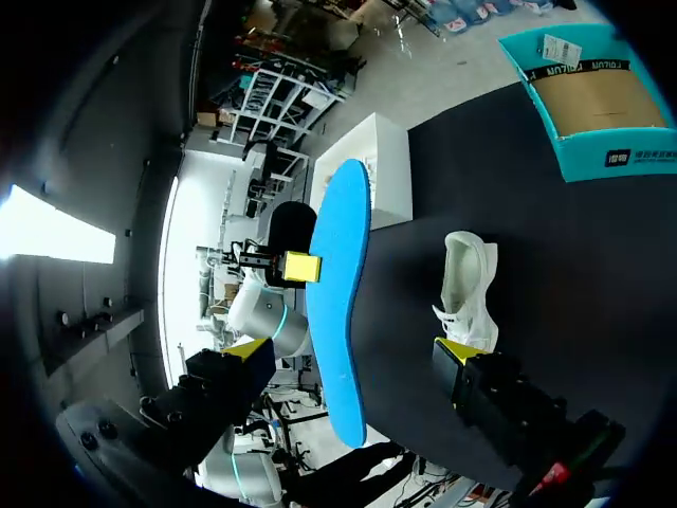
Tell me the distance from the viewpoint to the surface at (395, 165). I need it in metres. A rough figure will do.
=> 0.55m from the camera.
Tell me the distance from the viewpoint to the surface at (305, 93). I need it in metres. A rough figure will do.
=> 2.75m from the camera.
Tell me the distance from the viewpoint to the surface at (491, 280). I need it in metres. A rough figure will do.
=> 0.39m from the camera.
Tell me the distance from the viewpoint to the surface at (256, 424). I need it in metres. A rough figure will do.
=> 3.15m from the camera.
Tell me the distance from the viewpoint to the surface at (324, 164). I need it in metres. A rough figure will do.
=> 0.81m from the camera.
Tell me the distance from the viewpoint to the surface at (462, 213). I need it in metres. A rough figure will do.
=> 0.46m from the camera.
